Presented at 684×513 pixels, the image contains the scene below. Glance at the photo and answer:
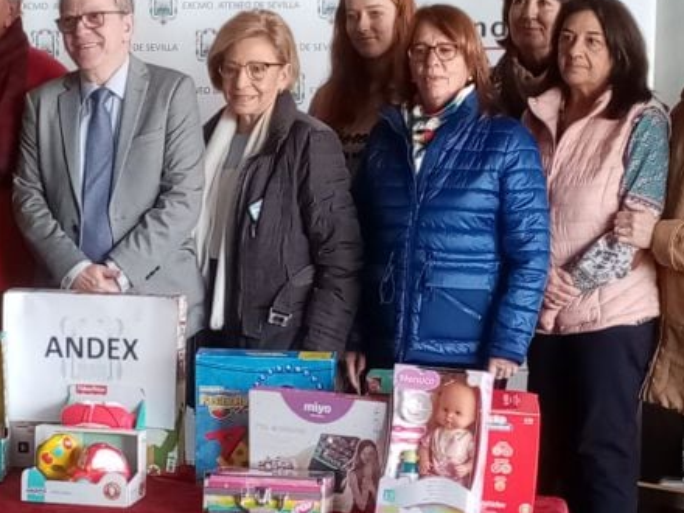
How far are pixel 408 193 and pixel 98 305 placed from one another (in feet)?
2.37

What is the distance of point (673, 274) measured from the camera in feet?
12.9

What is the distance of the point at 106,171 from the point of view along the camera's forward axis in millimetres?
3748

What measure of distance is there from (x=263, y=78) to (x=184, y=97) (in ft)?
0.59

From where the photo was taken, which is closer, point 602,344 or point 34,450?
point 34,450

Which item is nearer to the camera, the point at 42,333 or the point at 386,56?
the point at 42,333

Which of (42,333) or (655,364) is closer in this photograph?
(42,333)

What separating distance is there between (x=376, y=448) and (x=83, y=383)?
23.1 inches

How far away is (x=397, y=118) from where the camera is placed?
3684 millimetres

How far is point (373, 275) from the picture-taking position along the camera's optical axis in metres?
3.74

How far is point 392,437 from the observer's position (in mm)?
3106

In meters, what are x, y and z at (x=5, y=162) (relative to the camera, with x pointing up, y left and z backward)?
(0.21, 0.75, -3.88)

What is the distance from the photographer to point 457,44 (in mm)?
3590

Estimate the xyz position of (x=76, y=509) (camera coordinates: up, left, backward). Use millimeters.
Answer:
(-467, 489, -3208)

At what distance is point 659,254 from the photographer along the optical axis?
152 inches

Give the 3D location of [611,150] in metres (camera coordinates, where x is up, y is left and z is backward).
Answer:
(0.23, -0.58, -3.85)

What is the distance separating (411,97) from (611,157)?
0.45 metres

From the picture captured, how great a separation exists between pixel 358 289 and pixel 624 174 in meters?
0.63

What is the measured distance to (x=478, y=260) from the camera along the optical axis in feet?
11.8

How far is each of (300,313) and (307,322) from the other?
26mm

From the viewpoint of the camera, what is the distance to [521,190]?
11.8 feet
